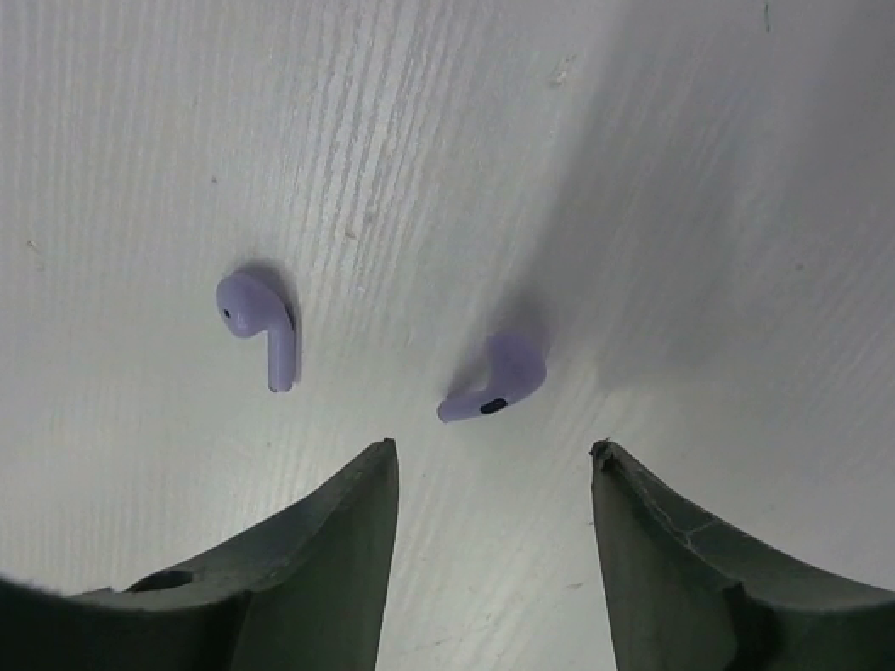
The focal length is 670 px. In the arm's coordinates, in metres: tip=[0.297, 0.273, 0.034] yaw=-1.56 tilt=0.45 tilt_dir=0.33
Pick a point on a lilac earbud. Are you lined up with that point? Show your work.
Lilac earbud: pixel (520, 369)
Spot straight below the gripper: (509, 403)
Error right in the image ≈ 0.004 m
Error up in the image ≈ 0.015 m
Image right, in the arm's axes = (cos(yaw), sin(yaw)) = (cos(-1.56), sin(-1.56)) = (0.011, -1.000)
Image up, in the arm's axes = (-sin(yaw), cos(yaw)) = (1.000, 0.011)
Move = error right × image right + error up × image up = 0.004 × (0.011, -1.000) + 0.015 × (1.000, 0.011) = (0.015, -0.004) m
New position = tip + move = (0.297, 0.273) + (0.015, -0.004) = (0.312, 0.269) m
Distance to move = √(0.015² + (-0.004)²) = 0.016 m
Lined up (within 0.02 m)? 0.016 < 0.02, so yes
